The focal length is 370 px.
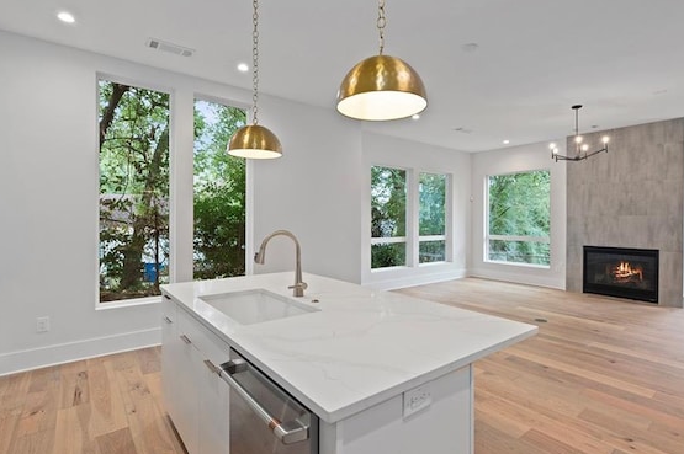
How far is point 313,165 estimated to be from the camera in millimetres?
4871

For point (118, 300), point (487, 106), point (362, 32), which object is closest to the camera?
point (362, 32)

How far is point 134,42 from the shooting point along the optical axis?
3.19 metres

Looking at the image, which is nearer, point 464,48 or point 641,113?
point 464,48

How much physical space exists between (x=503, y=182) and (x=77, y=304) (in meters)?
7.46

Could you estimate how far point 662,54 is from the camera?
3206mm

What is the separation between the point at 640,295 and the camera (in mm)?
5659

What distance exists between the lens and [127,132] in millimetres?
3783

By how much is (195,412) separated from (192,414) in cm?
5

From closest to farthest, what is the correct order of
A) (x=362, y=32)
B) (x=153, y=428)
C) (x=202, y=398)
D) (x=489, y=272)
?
(x=202, y=398) → (x=153, y=428) → (x=362, y=32) → (x=489, y=272)

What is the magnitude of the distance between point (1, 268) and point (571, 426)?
442cm

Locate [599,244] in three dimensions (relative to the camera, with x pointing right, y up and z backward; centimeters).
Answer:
(436, -29, -608)

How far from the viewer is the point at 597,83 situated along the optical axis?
12.8 ft

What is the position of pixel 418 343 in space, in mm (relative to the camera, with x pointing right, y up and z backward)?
(266, -405, -1270)

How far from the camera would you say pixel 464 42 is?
3098 mm

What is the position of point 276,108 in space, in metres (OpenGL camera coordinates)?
(-0.81, 1.48, -4.55)

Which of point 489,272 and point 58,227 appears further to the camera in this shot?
point 489,272

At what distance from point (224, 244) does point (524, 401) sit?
133 inches

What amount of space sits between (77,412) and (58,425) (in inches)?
5.7

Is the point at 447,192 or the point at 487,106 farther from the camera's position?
the point at 447,192

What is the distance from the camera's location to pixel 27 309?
321 cm

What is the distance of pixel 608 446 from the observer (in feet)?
6.85

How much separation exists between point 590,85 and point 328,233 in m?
3.56
